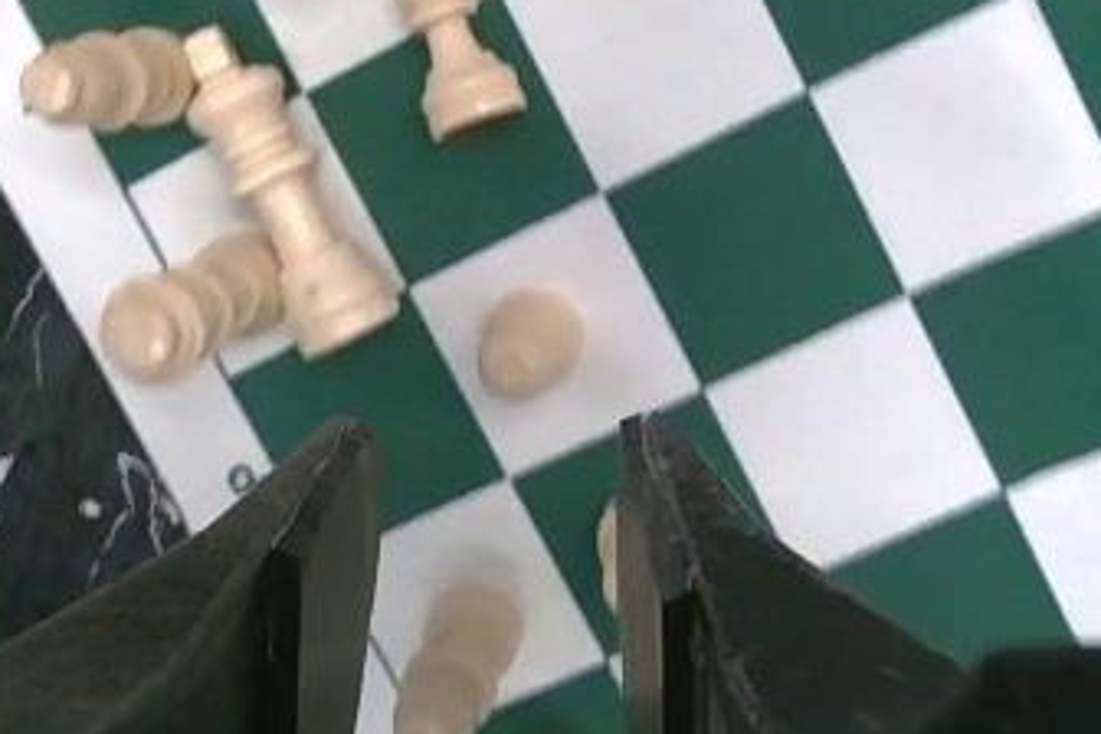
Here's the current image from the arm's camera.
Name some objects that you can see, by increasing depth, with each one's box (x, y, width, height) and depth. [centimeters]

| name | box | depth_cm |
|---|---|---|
| beige chess piece | [98, 233, 184, 150] | 19.8 |
| beige chess piece | [20, 26, 173, 108] | 20.6 |
| beige chess piece | [184, 29, 216, 328] | 22.7 |
| beige chess piece | [478, 288, 105, 112] | 23.2 |

